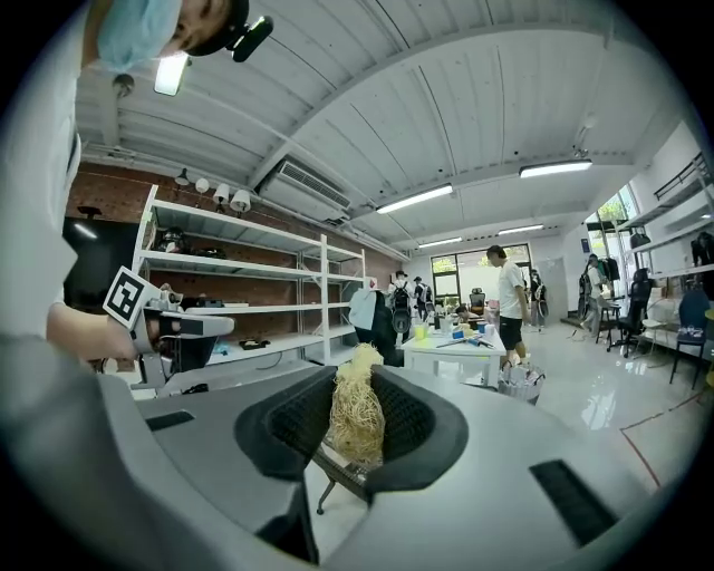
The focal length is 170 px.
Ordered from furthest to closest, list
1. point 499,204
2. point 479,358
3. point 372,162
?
point 499,204
point 372,162
point 479,358

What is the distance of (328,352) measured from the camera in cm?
216.2

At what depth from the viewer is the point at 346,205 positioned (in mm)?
2644

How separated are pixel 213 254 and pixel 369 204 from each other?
2171 mm

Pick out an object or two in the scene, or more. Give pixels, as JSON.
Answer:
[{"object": "scrubber", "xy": [357, 418]}]

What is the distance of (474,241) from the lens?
466.1cm

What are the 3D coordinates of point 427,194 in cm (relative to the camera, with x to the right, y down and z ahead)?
(104.6, -125.4, 214.8)

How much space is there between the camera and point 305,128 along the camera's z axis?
49.16 inches

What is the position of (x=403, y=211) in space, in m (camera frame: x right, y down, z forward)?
(1.033, -1.508, 3.367)

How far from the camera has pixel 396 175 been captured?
229.5cm

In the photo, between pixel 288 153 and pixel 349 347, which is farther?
pixel 349 347

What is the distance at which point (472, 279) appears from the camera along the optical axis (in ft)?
15.49

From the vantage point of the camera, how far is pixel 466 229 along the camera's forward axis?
3.67 meters

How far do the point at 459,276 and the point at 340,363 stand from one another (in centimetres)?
469.3

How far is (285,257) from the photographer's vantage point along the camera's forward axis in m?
2.49

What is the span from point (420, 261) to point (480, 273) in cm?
205.7

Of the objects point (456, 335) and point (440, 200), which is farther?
point (440, 200)

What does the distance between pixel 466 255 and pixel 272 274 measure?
5.52 meters
